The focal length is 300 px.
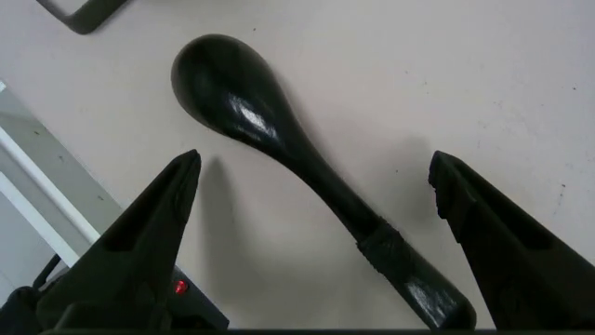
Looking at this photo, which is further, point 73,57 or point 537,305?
point 73,57

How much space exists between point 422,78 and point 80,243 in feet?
1.48

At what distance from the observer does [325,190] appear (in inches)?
4.40

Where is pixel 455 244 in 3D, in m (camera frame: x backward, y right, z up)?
(-0.129, 0.069, -0.032)

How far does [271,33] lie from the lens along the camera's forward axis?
144mm

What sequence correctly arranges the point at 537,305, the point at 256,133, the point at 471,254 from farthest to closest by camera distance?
the point at 256,133 → the point at 471,254 → the point at 537,305

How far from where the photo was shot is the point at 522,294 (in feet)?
0.23

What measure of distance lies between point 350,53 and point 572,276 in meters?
0.12

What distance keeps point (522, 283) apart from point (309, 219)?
78 mm

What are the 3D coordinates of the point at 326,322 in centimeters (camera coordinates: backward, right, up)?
(-12.7, 1.3, -6.4)

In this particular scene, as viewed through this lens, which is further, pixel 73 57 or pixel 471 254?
pixel 73 57

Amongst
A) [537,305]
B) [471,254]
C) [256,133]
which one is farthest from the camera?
[256,133]

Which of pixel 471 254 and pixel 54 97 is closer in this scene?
pixel 471 254

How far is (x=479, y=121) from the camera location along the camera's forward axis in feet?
0.45

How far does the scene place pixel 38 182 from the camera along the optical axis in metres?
0.43

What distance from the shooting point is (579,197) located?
0.429 feet

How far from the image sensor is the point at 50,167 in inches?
18.01

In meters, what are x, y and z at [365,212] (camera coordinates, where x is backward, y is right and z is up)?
(-0.115, 0.027, -0.017)

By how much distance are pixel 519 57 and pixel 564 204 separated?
0.229ft

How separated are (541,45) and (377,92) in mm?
82

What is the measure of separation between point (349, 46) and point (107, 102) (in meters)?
0.12

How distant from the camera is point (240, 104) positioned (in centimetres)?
11.4

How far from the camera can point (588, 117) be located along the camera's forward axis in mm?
136
